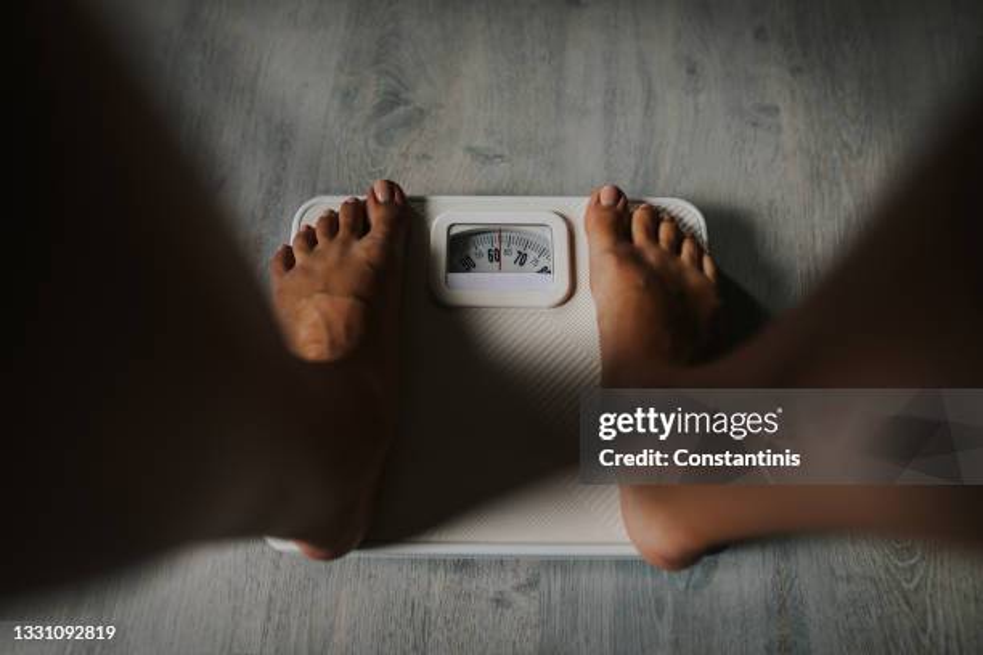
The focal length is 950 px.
Q: Need to know how long the scale dial near [500, 259] is before moving on. Use cm. Use a full sentence.
A: The estimated length of the scale dial near [500, 259] is 9.2 centimeters.
